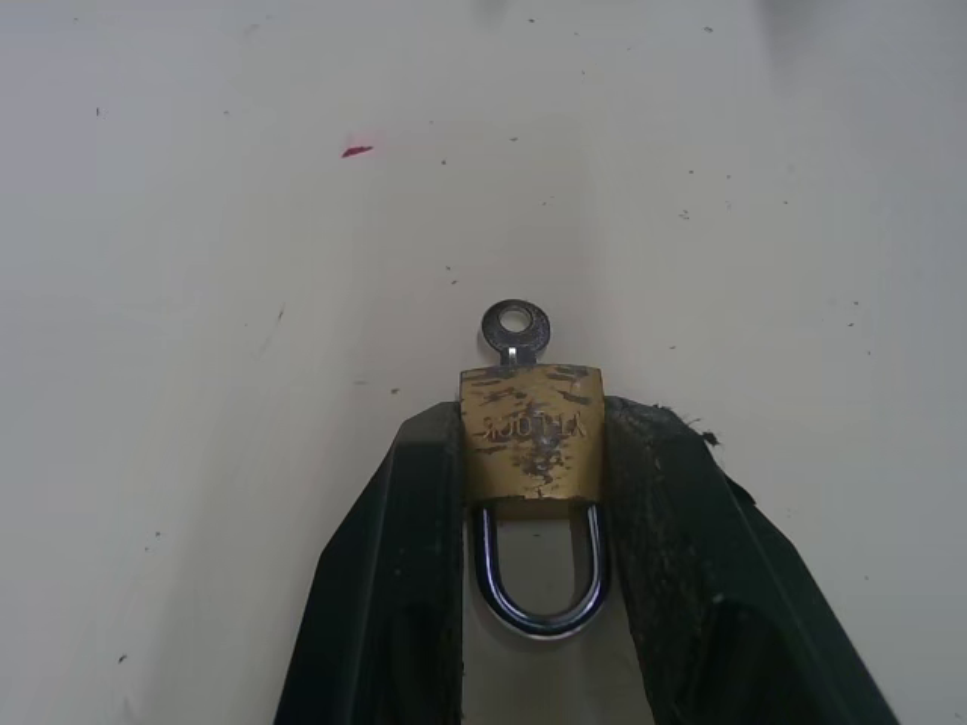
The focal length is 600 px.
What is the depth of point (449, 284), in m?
0.120
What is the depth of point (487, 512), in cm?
9.1
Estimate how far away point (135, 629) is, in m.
0.092
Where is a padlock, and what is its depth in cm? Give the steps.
Pixel: (532, 416)
Opposite edges: (529, 302), (538, 637)
Size in pixels = √((538 − 529)² + (637 − 302)²) = 335 px
True size ≈ 5.5 cm
Distance from the camera = focal length × true size ÷ size in pixels = 600 × 5.5 ÷ 335 = 9.9 cm
